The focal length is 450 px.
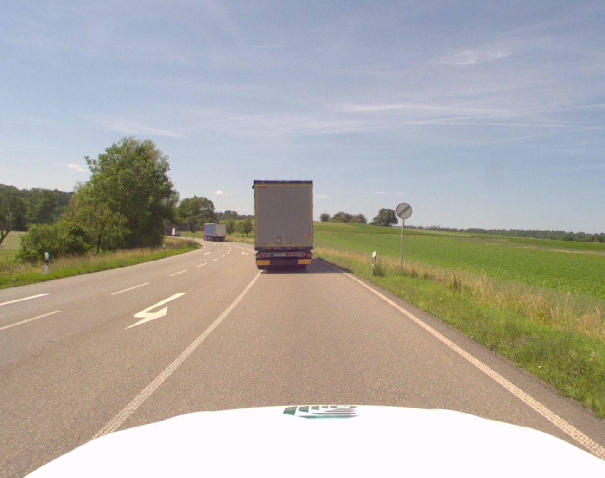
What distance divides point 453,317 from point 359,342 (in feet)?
8.30

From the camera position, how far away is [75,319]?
28.7ft

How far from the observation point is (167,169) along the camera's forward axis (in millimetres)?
58135

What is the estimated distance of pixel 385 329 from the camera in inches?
293

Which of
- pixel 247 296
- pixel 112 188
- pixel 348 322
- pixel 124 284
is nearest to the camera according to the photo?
pixel 348 322

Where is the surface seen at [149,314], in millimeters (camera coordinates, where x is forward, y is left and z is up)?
(9153, 3082, -1498)

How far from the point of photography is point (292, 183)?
1888 centimetres

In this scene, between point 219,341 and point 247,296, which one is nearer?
point 219,341

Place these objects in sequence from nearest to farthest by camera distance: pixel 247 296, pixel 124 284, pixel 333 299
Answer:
pixel 333 299
pixel 247 296
pixel 124 284

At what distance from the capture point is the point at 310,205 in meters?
18.6

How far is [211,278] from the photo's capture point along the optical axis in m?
17.5

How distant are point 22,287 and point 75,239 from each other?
2102cm

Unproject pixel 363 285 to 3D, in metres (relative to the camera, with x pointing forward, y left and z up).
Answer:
(14.28, -1.95, -1.46)

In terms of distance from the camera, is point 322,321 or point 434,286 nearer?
point 322,321

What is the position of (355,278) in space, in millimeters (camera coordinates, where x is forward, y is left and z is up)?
(16663, -1993, -1435)

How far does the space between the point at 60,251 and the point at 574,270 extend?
46.5 m

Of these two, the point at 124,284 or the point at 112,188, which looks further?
the point at 112,188

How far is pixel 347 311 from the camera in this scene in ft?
30.5

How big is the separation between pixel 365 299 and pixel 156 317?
16.1 feet

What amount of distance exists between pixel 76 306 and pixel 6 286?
6.28 meters

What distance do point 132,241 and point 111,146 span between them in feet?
36.6

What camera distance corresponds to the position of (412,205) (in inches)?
645

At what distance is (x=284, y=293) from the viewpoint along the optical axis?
40.3ft
